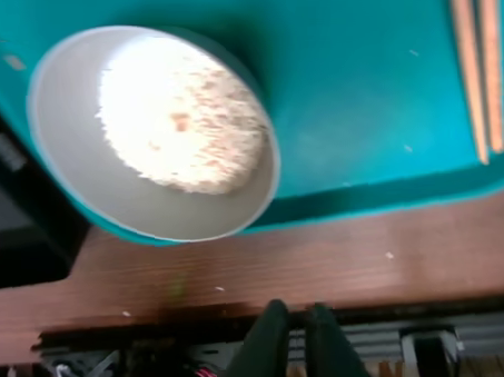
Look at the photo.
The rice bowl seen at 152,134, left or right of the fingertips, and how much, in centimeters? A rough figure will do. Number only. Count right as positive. -8
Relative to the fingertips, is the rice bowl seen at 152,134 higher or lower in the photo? higher
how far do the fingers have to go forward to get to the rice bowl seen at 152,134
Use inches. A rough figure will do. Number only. 5
